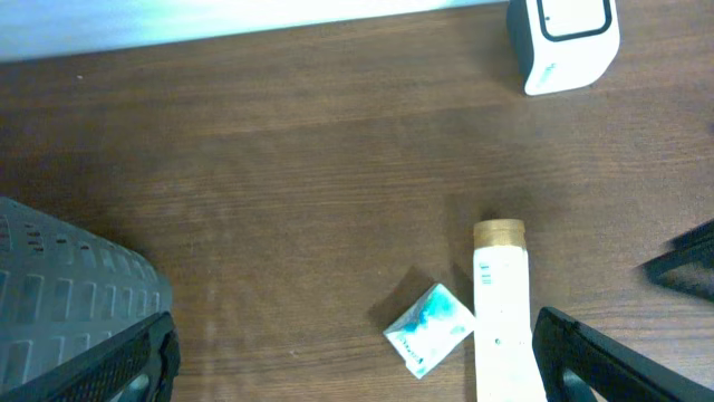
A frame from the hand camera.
Quick one: the small green tissue packet narrower than 11cm? (Y/N)

Y

Which is it in the photo: is the small green tissue packet up or down from the tan cap at pixel (497, 232)?

down

To sit in the horizontal centre of the image, should the tan cap at pixel (497, 232) move right or left?

left

